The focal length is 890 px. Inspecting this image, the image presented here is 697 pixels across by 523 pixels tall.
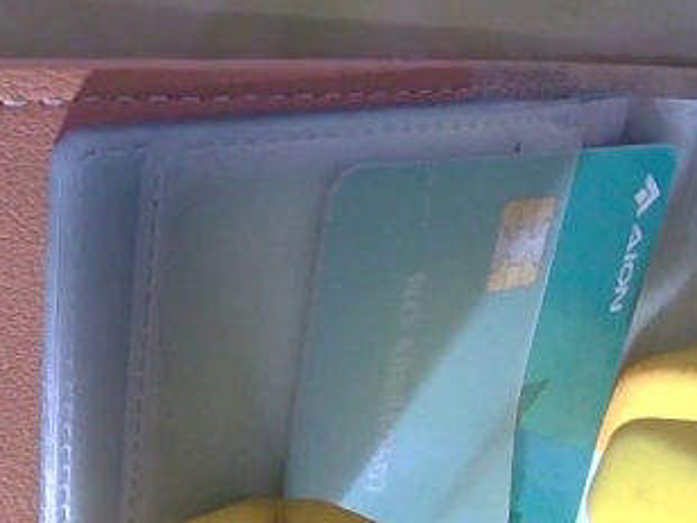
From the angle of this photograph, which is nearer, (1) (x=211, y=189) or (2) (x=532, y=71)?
(1) (x=211, y=189)

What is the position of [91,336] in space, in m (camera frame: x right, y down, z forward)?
(-0.022, 0.006, 0.076)

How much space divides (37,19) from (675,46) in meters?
0.09

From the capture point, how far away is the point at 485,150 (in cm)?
9.5

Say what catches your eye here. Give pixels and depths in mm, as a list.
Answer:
- bare strip (596, 327): 117 mm

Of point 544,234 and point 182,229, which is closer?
point 182,229

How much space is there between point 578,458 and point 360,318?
5.0 cm

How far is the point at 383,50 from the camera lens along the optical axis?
92 mm

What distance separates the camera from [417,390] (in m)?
0.10

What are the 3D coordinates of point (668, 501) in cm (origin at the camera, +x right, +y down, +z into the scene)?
(3.6, 2.7, 10.5)

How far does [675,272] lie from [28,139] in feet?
0.31

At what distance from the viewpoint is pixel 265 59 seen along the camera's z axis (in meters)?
0.08

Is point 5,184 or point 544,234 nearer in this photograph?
point 5,184

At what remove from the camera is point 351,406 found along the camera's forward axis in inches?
3.76

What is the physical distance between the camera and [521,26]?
0.10m

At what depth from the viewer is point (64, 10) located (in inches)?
2.78

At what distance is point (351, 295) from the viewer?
90 mm

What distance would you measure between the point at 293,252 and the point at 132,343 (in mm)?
17
